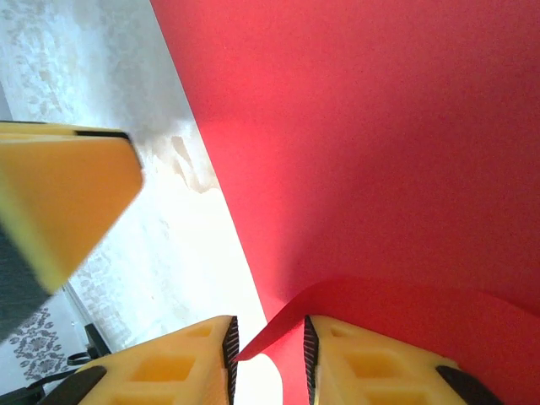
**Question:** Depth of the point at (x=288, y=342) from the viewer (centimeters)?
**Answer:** 10.5 cm

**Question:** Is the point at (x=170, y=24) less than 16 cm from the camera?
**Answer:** yes

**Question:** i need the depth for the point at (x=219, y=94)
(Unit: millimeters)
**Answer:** 97 mm

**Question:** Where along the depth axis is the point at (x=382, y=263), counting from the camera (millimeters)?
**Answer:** 72 mm

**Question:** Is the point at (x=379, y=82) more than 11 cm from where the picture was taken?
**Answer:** no

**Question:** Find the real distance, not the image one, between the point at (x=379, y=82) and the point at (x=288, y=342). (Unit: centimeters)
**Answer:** 8.1 cm

